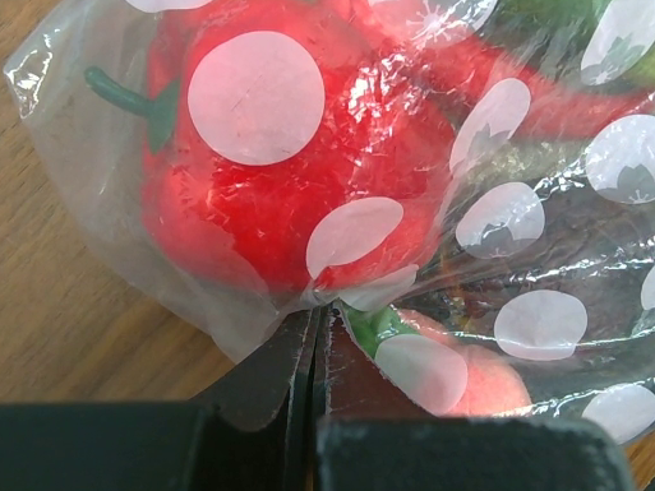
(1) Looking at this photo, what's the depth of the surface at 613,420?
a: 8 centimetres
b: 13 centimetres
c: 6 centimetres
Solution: b
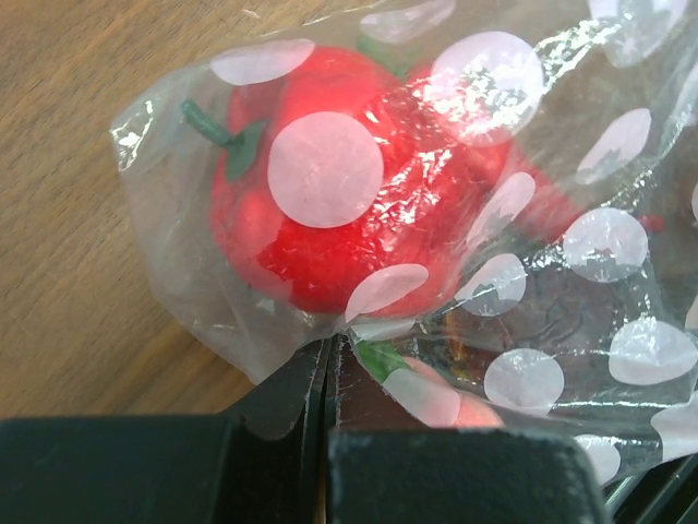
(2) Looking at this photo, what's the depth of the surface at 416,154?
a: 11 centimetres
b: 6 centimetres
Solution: a
